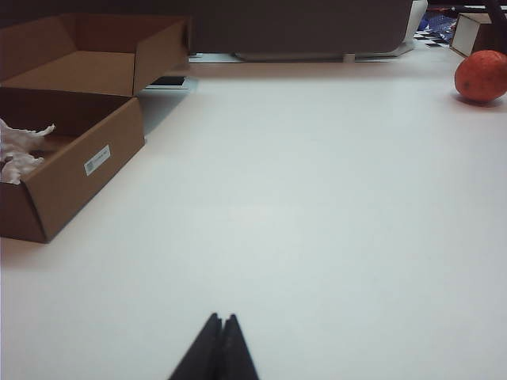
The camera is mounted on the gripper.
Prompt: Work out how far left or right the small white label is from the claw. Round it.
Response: The left-right offset of the small white label with respect to the end effector is 15 centimetres left.

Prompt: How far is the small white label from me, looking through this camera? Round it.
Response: The estimated depth of the small white label from the camera is 36 centimetres.

